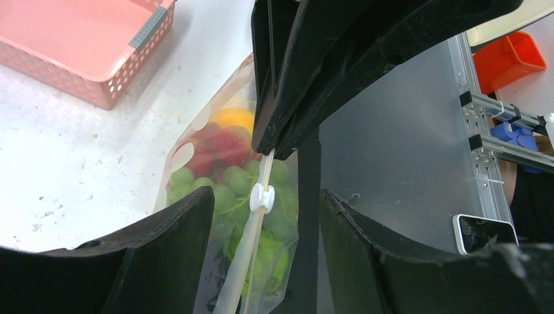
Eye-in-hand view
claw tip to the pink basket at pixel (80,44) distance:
41.9 cm
